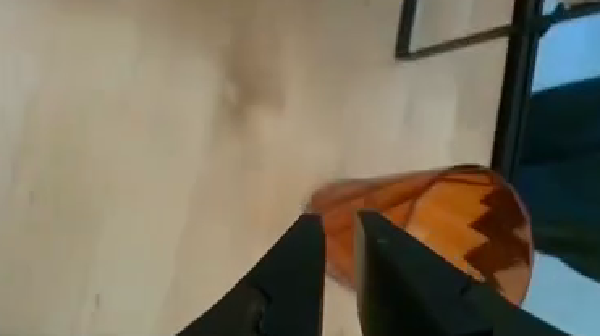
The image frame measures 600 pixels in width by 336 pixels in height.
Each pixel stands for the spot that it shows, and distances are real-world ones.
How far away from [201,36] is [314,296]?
26.2cm

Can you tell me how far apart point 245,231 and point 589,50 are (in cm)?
144.8

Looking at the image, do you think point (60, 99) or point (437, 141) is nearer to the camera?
point (60, 99)

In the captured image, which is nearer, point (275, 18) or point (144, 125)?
point (144, 125)

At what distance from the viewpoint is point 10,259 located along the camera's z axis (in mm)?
259

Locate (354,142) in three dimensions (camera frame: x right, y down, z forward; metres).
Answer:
(0.037, -0.018, 0.362)

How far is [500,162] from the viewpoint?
16.57 inches

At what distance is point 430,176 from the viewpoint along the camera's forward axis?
262mm

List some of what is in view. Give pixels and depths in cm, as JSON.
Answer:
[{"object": "tumbler", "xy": [452, 226], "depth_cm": 29.1}]

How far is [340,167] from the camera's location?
356 millimetres

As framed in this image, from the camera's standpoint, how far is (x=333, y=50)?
0.352m

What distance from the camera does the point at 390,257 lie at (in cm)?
8.1

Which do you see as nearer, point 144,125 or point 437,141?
point 144,125

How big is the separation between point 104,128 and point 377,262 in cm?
23.4

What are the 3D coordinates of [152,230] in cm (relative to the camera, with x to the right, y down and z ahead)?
(-8.3, 3.5, 29.5)

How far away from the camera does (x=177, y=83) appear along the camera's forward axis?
300 mm

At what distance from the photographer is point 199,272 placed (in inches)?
12.16

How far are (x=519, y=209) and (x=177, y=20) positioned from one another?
0.702 feet
